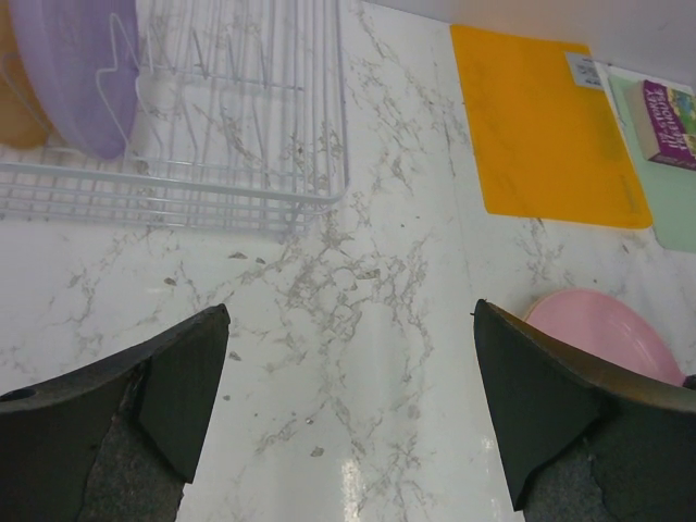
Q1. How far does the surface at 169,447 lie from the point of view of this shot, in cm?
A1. Judging by eye, the surface at 169,447 is 10.2 cm from the camera.

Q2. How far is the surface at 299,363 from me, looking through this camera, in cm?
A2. The surface at 299,363 appears at a camera distance of 37.0 cm.

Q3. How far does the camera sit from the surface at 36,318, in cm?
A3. In this image, the depth of the surface at 36,318 is roughly 32.5 cm.

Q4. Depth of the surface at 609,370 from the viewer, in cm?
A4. The picture puts the surface at 609,370 at a depth of 8.8 cm.

